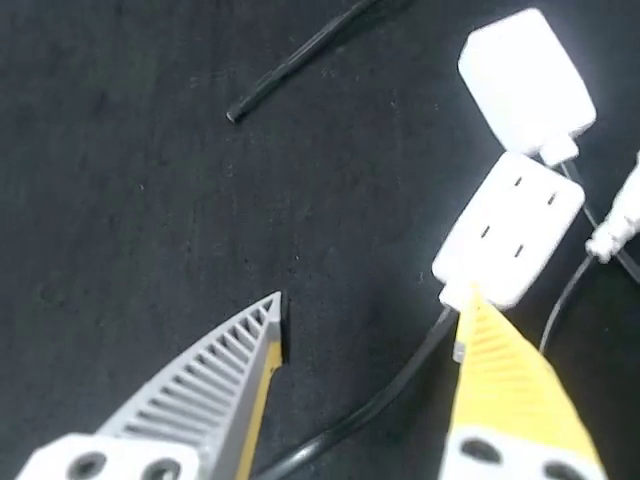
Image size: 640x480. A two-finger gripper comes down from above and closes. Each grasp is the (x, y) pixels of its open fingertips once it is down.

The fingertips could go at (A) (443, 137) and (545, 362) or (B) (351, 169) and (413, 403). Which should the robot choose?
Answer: A

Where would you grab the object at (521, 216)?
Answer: [[423, 216], [560, 296]]

